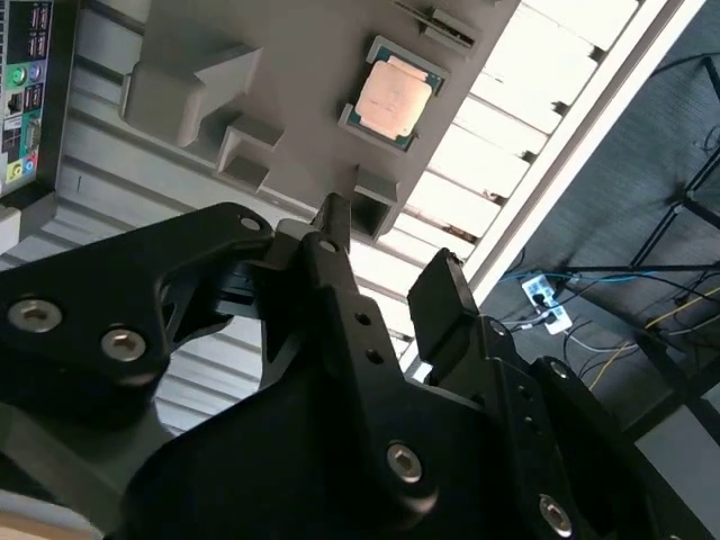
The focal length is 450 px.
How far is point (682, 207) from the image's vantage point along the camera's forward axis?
119.8 cm

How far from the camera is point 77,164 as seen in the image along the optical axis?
353 millimetres

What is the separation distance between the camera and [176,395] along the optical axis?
48.1 cm

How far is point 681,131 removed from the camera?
111.7cm

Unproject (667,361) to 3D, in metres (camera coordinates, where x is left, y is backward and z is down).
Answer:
(-0.900, -1.282, 0.274)

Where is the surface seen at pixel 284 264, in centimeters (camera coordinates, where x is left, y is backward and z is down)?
(1.8, -10.8, -0.1)

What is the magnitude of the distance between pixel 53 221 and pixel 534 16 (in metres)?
0.410

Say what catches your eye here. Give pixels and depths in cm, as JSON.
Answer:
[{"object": "holder", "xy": [231, 74], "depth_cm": 26.0}, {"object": "cpu", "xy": [390, 95], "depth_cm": 30.0}]

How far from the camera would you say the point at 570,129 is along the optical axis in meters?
0.328

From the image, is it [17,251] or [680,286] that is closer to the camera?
[17,251]

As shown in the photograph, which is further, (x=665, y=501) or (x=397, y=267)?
(x=397, y=267)

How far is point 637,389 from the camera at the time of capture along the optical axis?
62.03 inches

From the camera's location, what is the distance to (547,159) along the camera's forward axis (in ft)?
1.115

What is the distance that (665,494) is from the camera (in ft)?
0.280

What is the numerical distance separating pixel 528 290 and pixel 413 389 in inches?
53.27

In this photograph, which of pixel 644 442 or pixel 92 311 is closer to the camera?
pixel 92 311

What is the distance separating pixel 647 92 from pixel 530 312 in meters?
0.677

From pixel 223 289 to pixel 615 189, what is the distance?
133.3 centimetres
